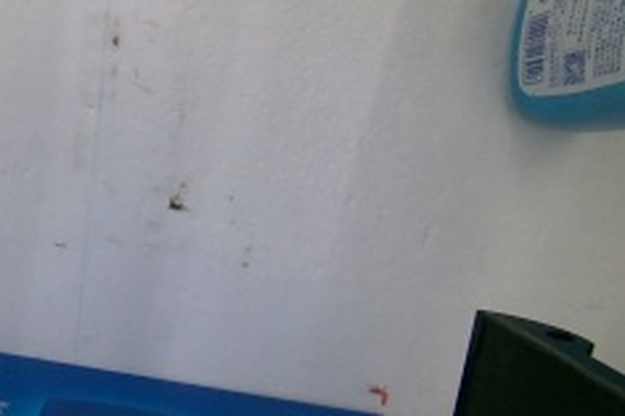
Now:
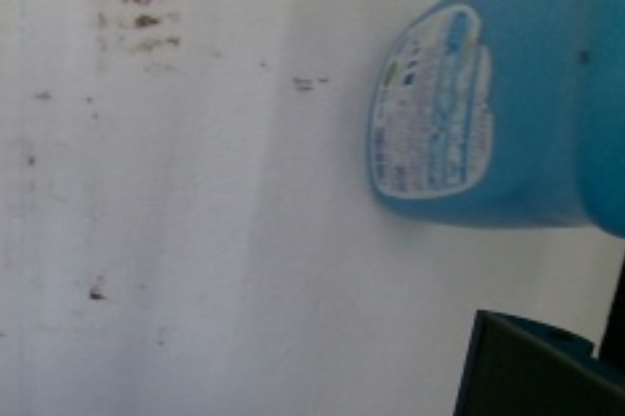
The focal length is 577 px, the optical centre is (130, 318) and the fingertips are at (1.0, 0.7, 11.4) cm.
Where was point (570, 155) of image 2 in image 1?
out of view
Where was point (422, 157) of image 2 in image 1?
[623, 28]
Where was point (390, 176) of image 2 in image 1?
[552, 69]
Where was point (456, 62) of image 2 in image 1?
out of view
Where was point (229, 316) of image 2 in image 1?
[326, 237]
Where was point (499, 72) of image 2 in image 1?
out of view
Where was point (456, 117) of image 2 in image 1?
out of view
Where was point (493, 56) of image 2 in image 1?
out of view
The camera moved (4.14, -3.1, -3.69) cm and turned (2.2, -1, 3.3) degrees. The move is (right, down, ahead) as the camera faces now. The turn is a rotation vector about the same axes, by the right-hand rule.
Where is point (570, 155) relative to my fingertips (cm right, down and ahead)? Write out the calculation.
Same point in image 1: out of view, so can't triangulate
Estimated depth ≈ 14.6 cm
Right of the camera ≈ 11.3 cm
Down from the camera ≈ -4.2 cm
Offset = (right, down, depth) − fingertips = (11.3, -4.2, 14.6) − (1.0, 0.7, 11.4) = (10.3, -4.9, 3.2) cm
If I closed now, would that point be between the fingertips? no
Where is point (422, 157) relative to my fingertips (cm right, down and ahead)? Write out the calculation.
Same point in image 1: (623, 28)
Lens distortion: small
With the camera's turn undone = (623, 28) rotated by (-2.2, 1, -3.3) degrees = (614, 23)
Disparity in x = 614 − 422 = 192 px
Pixels from centre = 614 − 130 = 484 px
Depth = (focal length × move right − pixels from centre × move ahead) ÷ disparity = (577 × 4.14 − 484 × (-3.69)) ÷ 192 = (2388.78 − (-1785.96)) ÷ 192 = 4174.74 ÷ 192 = 21.7 cm
Right of the camera = (x − centre x) × depth ÷ focal length = (422 − 130) × 21.7 ÷ 577 = 11.0 cm
Down from the camera = (y − centre y) × depth ÷ focal length = (157 − 318) × 21.7 ÷ 577 = -6.1 cm
Offset = (right, down, depth) − fingertips = (11.0, -6.1, 21.7) − (1.0, 0.7, 11.4) = (10.0, -6.8, 10.3) cm
If I closed now, would that point be between the fingertips? no
